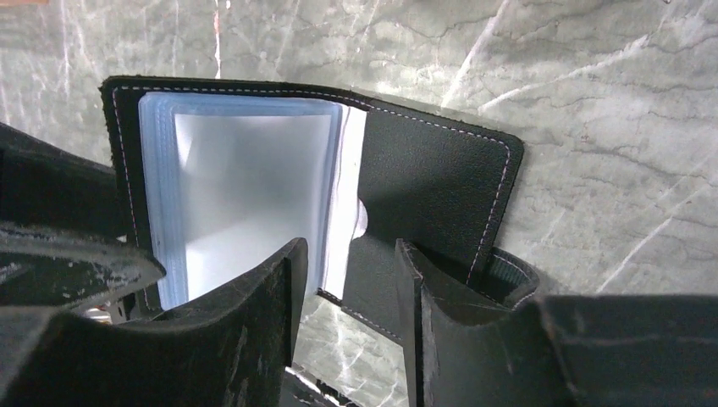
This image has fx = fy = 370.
How far away from the viewer does the surface at (643, 80) sit?
=> 9.9 centimetres.
What distance separates the surface at (278, 188) from the camera?
=> 15.3 centimetres.
Between the surface at (57, 332) and the surface at (378, 30), which is nearer the lens?
=> The surface at (57, 332).
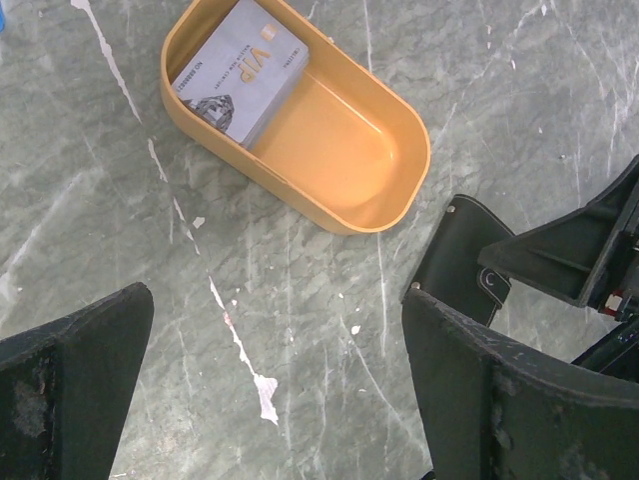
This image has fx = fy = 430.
How far away from the viewer does the surface at (125, 218) sit?
=> 27.2 centimetres.
What distance separates the surface at (477, 216) from the camera?
=> 36.7 centimetres.
Between the surface at (102, 226) and the surface at (531, 126), which is nearer the lens?
=> The surface at (102, 226).
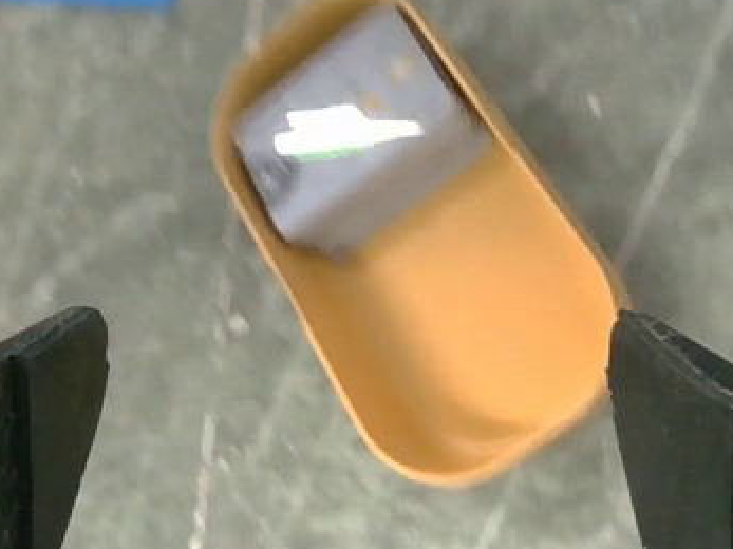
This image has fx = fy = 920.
How far away from the viewer does the surface at (372, 53) sit?
=> 34.9 centimetres.
What distance separates the surface at (189, 486) from the camera?
=> 40.9 centimetres.
